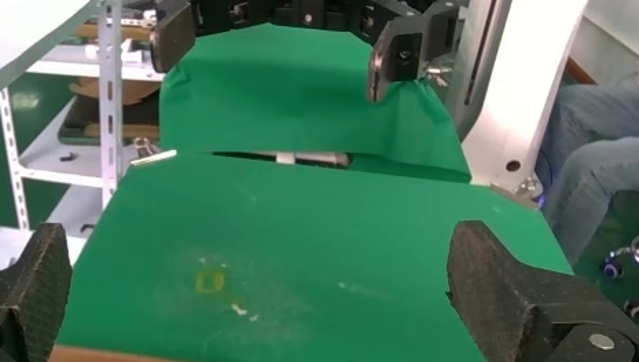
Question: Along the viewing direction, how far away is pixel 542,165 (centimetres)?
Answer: 226.9 cm

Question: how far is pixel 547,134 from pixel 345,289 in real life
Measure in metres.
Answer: 1.718 m

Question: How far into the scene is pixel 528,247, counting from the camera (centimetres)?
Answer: 85.3 cm

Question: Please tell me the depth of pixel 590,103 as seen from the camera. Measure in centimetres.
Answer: 218.9 cm

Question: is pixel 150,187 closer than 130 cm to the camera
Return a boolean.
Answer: true

